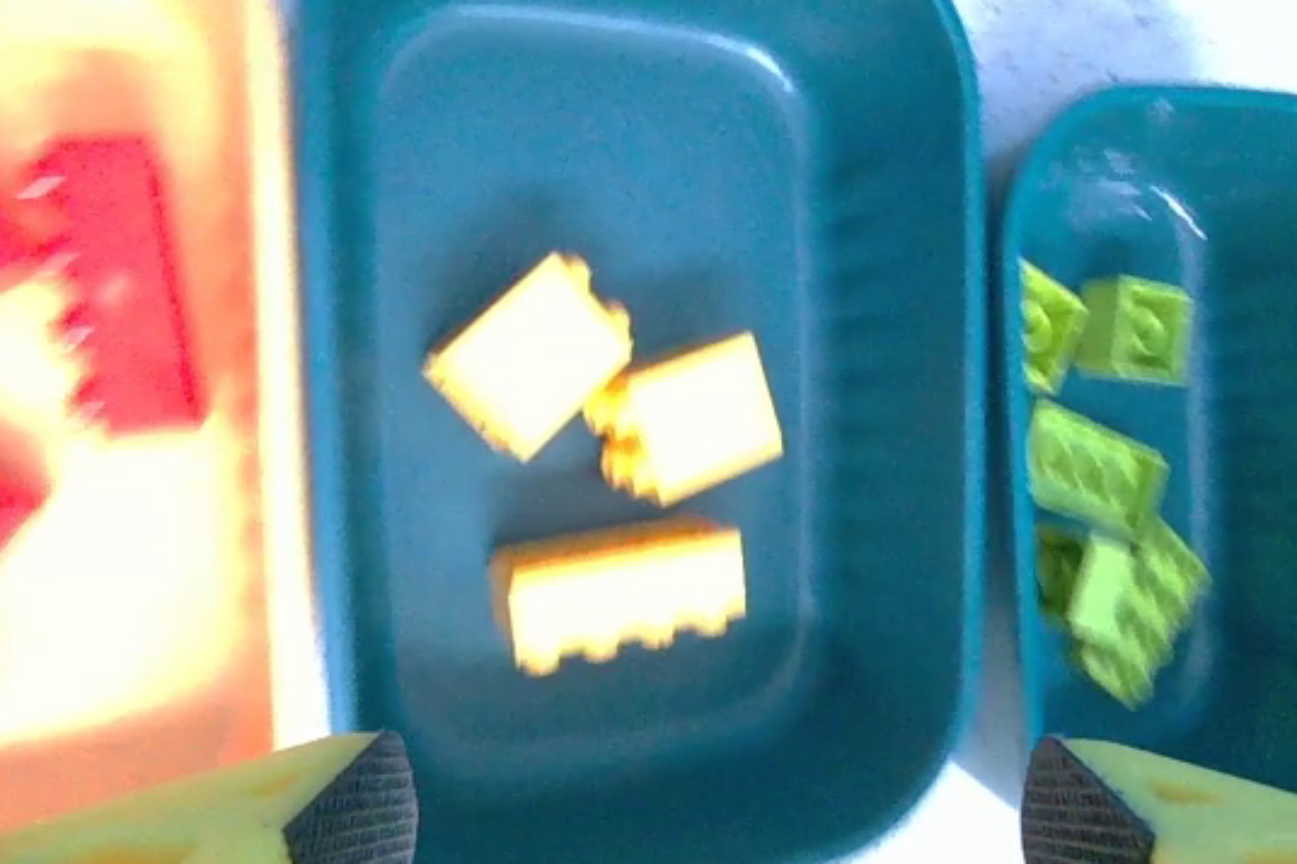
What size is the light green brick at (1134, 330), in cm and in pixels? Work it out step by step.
True size ~ 3.4 cm
Endpoints: (1131, 377), (1138, 278)
Size in the image = sqrt((1138 - 1131)**2 + (377 - 278)**2) = 99 px
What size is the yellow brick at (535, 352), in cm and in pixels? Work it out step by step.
True size ~ 4.3 cm
Endpoints: (468, 417), (592, 298)
Size in the image = sqrt((592 - 468)**2 + (417 - 298)**2) = 172 px
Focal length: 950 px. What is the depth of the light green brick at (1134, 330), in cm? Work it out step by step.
Depth = focal length * true size / size in the image = 950 * 3.4 / 99 = 32.6 cm
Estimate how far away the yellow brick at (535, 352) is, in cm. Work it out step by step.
Depth = focal length * true size / size in the image = 950 * 4.3 / 172 = 23.8 cm
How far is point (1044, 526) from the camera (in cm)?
33.3
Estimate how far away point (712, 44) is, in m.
0.276
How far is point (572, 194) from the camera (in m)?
0.265
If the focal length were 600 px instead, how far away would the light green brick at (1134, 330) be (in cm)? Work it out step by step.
Depth = focal length * true size / size in the image = 600 * 3.4 / 99 = 20.6 cm
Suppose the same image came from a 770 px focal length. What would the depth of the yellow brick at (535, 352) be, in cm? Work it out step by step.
Depth = focal length * true size / size in the image = 770 * 4.3 / 172 = 19.2 cm
